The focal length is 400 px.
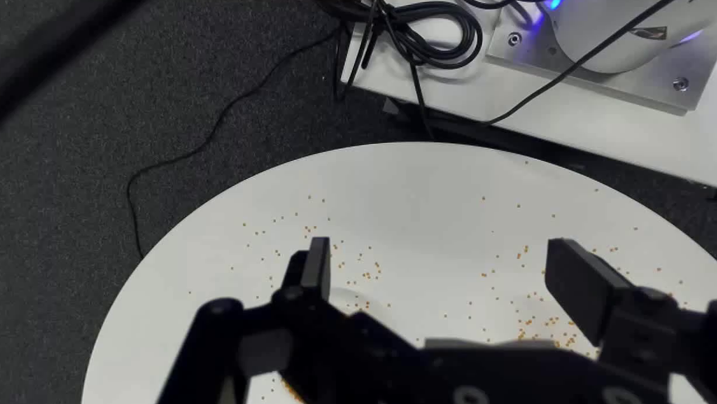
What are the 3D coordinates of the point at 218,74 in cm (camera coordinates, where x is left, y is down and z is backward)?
(48.0, -43.8, -136.9)

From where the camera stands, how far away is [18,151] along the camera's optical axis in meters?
1.522

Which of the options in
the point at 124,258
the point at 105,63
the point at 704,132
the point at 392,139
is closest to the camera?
the point at 704,132

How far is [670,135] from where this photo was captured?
495 millimetres

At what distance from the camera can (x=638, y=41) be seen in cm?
39.3

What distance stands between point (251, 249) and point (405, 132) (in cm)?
82.7

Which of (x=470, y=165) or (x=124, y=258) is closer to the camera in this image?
(x=470, y=165)

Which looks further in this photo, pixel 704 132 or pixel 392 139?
pixel 392 139

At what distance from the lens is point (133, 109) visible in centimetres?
142.9

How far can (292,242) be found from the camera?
2.020ft

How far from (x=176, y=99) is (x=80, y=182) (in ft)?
1.672

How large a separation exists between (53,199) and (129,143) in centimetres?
40.3

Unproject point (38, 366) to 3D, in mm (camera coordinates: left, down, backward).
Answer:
(1319, 678, -1644)

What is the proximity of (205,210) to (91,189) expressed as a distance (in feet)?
3.808

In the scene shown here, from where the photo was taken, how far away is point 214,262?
25.16 inches

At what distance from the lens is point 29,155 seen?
1518 millimetres

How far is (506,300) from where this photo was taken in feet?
1.912

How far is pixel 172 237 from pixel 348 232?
289 mm

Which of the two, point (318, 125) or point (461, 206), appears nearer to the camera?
point (461, 206)

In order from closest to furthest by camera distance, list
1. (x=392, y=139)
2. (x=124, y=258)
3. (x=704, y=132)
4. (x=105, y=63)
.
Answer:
(x=704, y=132), (x=392, y=139), (x=105, y=63), (x=124, y=258)

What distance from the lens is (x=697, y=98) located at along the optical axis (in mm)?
474

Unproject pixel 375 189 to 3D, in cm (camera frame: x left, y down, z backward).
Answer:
(-2.6, -1.9, -58.6)

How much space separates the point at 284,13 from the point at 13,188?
4.117 feet
